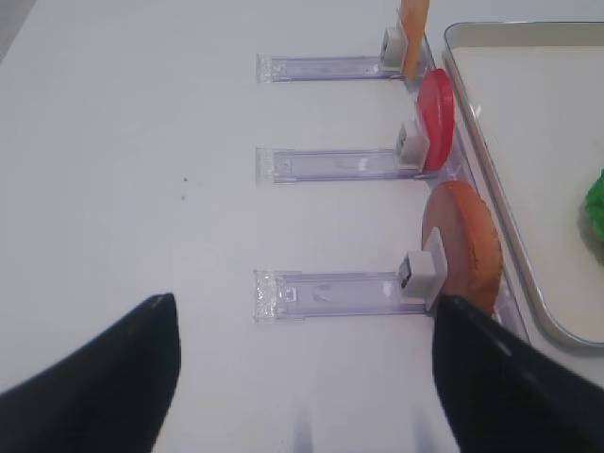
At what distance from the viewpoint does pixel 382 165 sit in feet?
1.392

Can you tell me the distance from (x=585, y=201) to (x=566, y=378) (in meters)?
0.339

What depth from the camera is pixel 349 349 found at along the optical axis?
326mm

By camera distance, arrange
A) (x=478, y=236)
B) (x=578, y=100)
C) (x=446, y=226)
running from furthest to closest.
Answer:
(x=578, y=100) → (x=446, y=226) → (x=478, y=236)

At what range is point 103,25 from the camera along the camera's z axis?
0.571 m

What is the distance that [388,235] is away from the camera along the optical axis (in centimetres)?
38.1

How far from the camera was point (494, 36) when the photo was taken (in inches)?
20.00

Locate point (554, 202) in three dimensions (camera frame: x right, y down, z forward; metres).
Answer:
(0.208, -0.002, 0.386)

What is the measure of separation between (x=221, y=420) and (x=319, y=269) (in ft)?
0.416

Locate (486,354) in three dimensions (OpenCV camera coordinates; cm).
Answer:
(3.5, 2.9, 9.0)

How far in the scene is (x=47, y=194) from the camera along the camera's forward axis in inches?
16.50

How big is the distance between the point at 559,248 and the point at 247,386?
25.6cm

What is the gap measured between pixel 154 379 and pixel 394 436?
23.4 centimetres

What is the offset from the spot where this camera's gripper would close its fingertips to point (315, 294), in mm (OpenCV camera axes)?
(9, 40, 231)

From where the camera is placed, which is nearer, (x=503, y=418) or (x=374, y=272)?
(x=503, y=418)

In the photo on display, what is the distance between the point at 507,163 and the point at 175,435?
0.342 meters

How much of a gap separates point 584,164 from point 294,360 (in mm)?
302

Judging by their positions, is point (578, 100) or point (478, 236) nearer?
point (478, 236)

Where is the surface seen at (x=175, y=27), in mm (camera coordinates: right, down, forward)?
(-156, -216, 566)

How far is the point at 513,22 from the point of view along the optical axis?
50.4cm

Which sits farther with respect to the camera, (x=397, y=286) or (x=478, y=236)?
(x=397, y=286)

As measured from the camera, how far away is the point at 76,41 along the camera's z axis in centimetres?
55.3

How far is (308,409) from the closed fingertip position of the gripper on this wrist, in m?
0.212

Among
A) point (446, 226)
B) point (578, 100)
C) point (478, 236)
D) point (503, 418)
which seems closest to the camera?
point (503, 418)

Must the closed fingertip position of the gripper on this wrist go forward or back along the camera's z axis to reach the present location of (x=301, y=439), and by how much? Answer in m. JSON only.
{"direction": "forward", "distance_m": 0.173}

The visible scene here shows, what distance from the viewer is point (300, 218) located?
1.298ft

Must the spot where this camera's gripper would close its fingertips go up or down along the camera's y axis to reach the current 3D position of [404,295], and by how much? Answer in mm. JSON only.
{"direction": "down", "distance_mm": 34}
